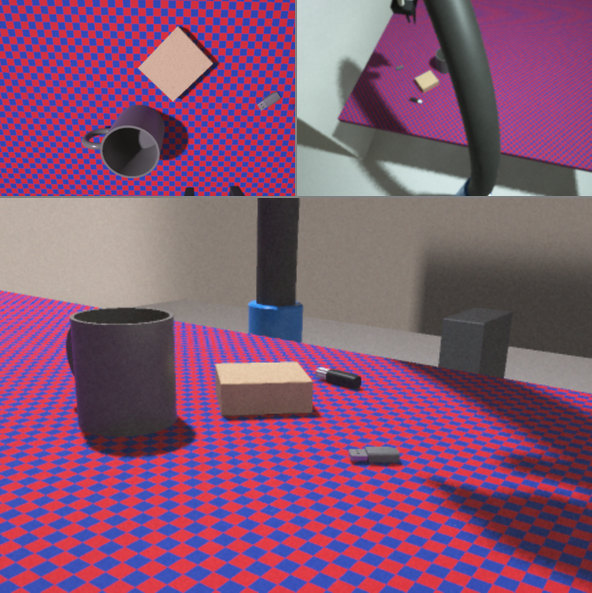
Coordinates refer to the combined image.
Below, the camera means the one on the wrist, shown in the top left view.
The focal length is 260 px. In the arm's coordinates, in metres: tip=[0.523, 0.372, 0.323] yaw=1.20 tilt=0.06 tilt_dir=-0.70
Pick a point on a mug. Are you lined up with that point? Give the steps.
Mug: pixel (131, 143)
Where the gripper would land: (194, 69)
Offset right in the picture ≈ -0.106 m
Offset up in the picture ≈ -0.125 m
Picture right, in the arm's axes = (cos(yaw), sin(yaw)) = (cos(1.20), sin(1.20)) = (0.362, 0.932)
Picture up, in the arm's axes = (-sin(yaw), cos(yaw)) = (-0.932, 0.362)
Move = offset right × picture right + offset up × picture up = -0.106 × (0.362, 0.932) + (-0.125) × (-0.932, 0.362) = (0.078, -0.144) m
New position = tip + move = (0.523, 0.372) + (0.078, -0.144) = (0.601, 0.228) m
Length of the move = √(0.078² + (-0.144)²) = 0.164 m
Lined up (within 0.02 m)? 0.164 ≥ 0.02, so no
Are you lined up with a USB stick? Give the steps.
USB stick: pixel (269, 101)
Where the gripper would land: (194, 69)
Offset right in the picture ≈ 0.116 m
Offset up in the picture ≈ -0.055 m
Picture right, in the arm's axes = (cos(yaw), sin(yaw)) = (cos(1.20), sin(1.20)) = (0.362, 0.932)
Picture up, in the arm's axes = (-sin(yaw), cos(yaw)) = (-0.932, 0.362)
Move = offset right × picture right + offset up × picture up = 0.116 × (0.362, 0.932) + (-0.055) × (-0.932, 0.362) = (0.093, 0.088) m
New position = tip + move = (0.523, 0.372) + (0.093, 0.088) = (0.616, 0.460) m
Length of the move = √(0.093² + 0.088²) = 0.128 m
Lined up (within 0.02 m)? 0.128 ≥ 0.02, so no
